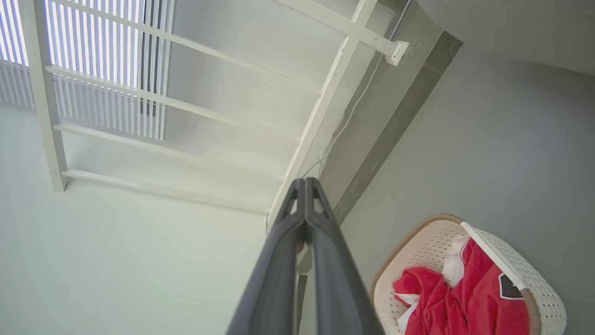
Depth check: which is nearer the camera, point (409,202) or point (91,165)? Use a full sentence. Comparing how far point (409,202) and point (91,165) are from the camera, the nearer is point (409,202).
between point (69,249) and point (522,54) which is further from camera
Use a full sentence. Of the two, point (69,249) and point (522,54), the farther is point (69,249).
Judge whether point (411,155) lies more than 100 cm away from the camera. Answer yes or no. no
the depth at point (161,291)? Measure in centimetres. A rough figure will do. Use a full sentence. From the lens, point (161,291) is about 89 cm away.
